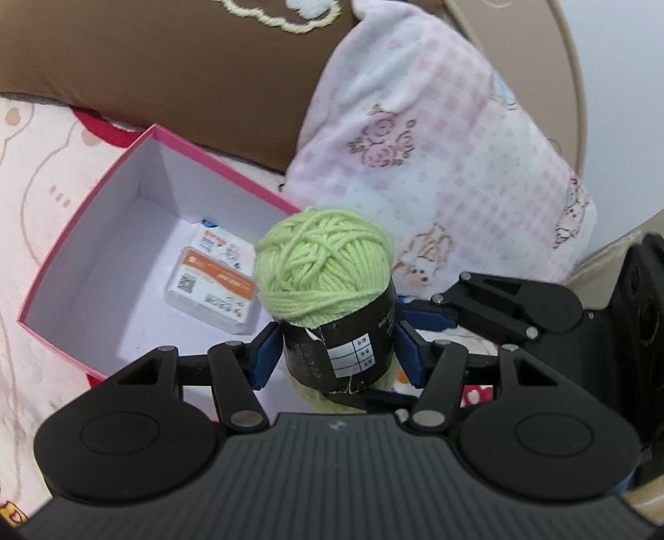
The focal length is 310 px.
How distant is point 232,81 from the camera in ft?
1.017

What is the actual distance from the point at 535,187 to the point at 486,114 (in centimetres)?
16.0

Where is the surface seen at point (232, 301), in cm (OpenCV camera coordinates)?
(-10.2, 4.1, 29.4)

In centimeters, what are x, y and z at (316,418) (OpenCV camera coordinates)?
(-0.4, 3.5, 6.2)

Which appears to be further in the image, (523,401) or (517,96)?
(517,96)

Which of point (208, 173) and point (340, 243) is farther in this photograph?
point (208, 173)

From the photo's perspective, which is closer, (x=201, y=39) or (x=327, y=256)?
(x=327, y=256)

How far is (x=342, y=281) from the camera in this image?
4.90 inches

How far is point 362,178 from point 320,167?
0.052 meters

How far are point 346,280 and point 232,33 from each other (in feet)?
1.083

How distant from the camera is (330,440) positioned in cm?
5.5

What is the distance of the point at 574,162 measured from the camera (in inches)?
18.65

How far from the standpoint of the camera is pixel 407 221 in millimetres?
386

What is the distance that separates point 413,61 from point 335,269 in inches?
11.43

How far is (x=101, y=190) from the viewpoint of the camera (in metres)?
0.185

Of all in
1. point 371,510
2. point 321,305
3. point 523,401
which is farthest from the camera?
point 321,305

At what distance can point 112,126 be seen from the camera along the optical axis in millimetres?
293

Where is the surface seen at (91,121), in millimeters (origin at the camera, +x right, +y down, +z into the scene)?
(-312, -177, 275)

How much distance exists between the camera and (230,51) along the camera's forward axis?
286 mm

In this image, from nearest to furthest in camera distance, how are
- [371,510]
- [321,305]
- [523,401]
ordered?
[371,510], [523,401], [321,305]

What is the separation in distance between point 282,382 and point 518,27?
1.959 feet

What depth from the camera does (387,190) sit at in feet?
1.208
